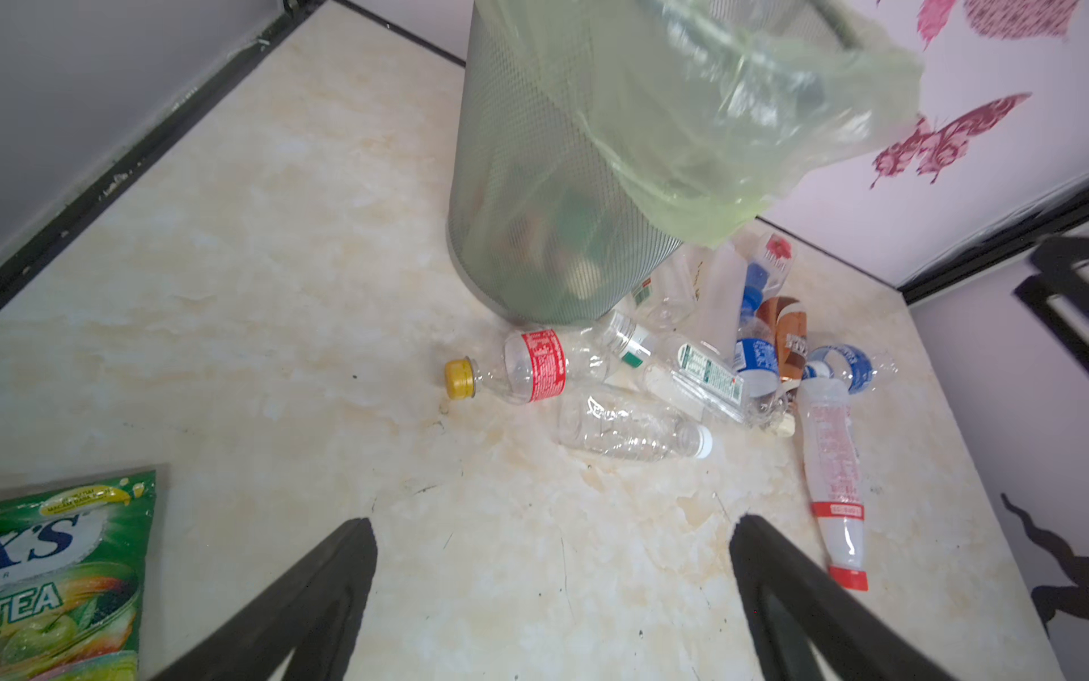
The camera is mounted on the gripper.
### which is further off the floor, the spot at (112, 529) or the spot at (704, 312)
The spot at (704, 312)

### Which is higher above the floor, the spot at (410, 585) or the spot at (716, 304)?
The spot at (716, 304)

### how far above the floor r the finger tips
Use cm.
About 23.2 centimeters

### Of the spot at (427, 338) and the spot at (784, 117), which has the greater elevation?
The spot at (784, 117)

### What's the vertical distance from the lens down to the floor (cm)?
About 33.2 centimeters

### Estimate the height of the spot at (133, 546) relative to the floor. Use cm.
About 1.6 centimeters

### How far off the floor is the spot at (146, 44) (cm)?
About 1.8 centimeters

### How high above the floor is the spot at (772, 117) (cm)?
About 27.7 centimeters

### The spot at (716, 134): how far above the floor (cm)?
About 26.5 centimeters

